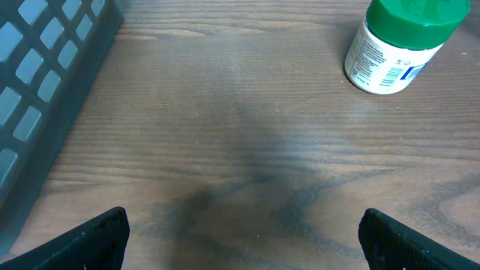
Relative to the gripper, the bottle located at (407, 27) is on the right.
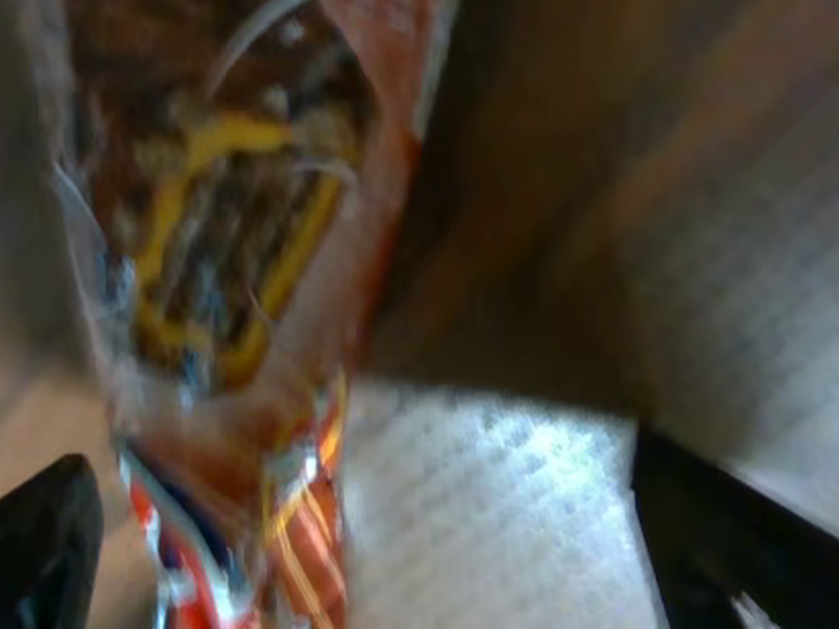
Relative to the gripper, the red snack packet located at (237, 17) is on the left.
